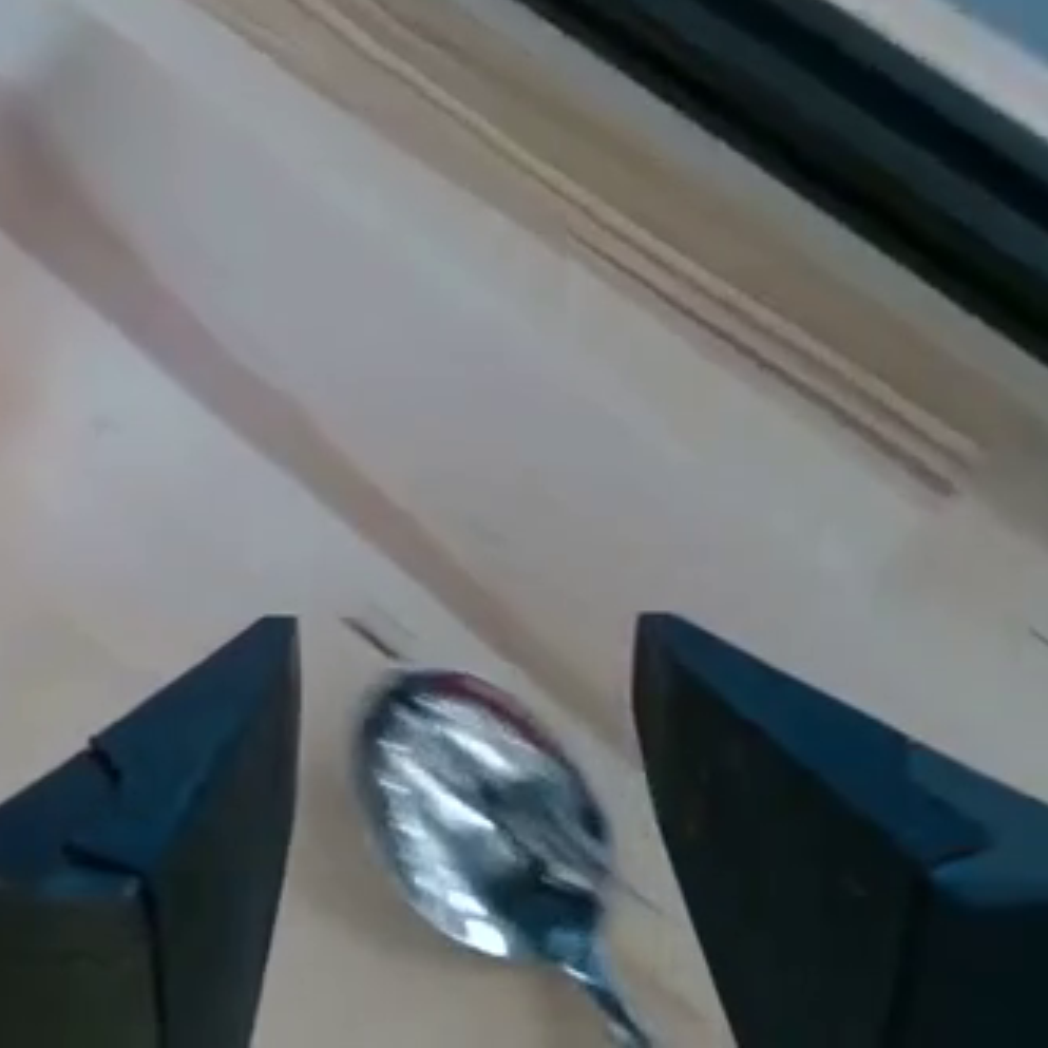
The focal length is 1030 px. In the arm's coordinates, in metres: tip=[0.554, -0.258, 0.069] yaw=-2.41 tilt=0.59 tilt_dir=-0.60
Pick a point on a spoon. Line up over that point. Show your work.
Spoon: at (479, 799)
Going straight down, the gripper lands at: (507, 673)
Error right in the picture ≈ -0.005 m
Error up in the picture ≈ -0.019 m
Picture right, in the arm's axes = (cos(yaw), sin(yaw)) = (cos(-2.41), sin(-2.41)) = (-0.744, -0.668)
Picture up, in the arm's axes = (-sin(yaw), cos(yaw)) = (0.668, -0.744)
Move = error right * picture right + error up * picture up = -0.005 * (-0.744, -0.668) + (-0.019) * (0.668, -0.744) = (-0.009, 0.017) m
Goal = tip + move = (0.554, -0.258) + (-0.009, 0.017) = (0.545, -0.241) m
Distance to move = sqrt((-0.009)^2 + 0.017^2) = 0.019 m
Lined up to begin with (within 0.02 m)? 0.019 < 0.02, so yes
